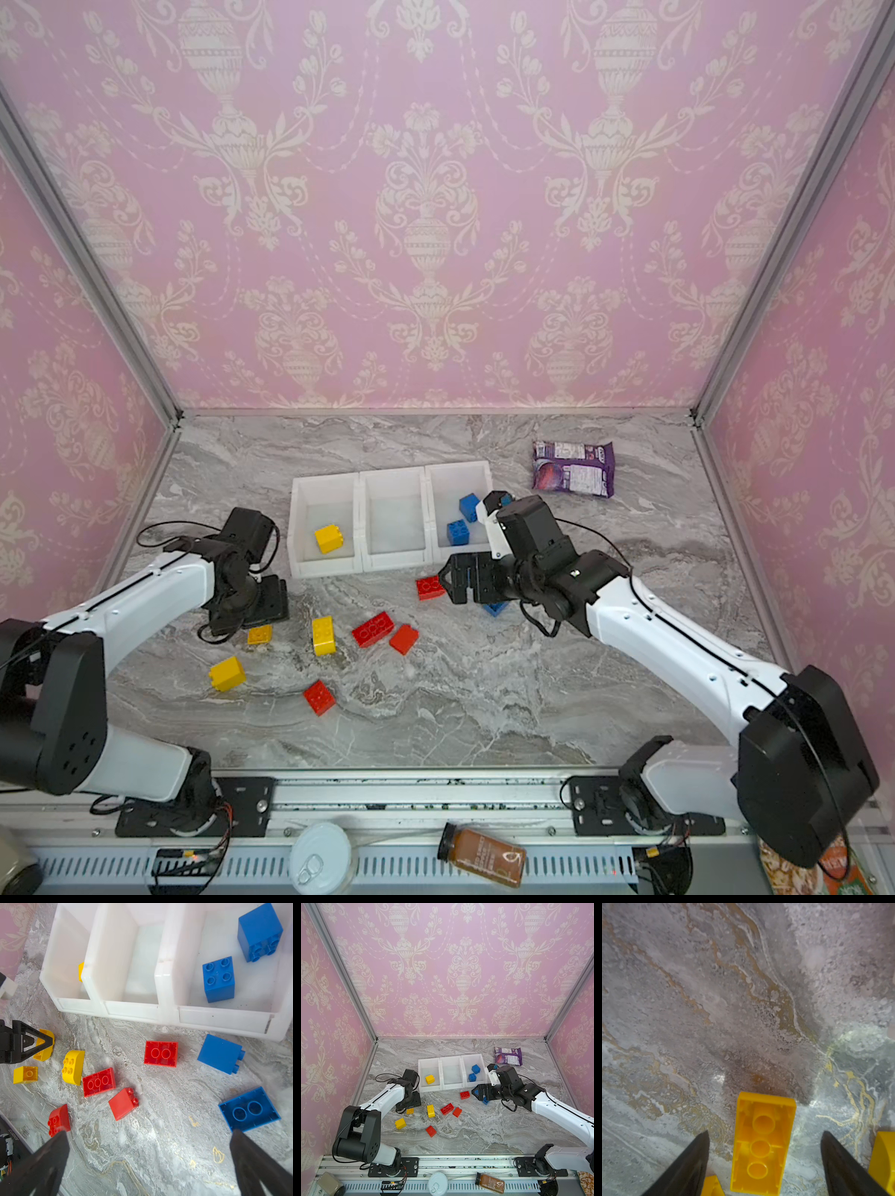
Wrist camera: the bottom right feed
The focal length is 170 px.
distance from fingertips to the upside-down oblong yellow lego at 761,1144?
~0.008 m
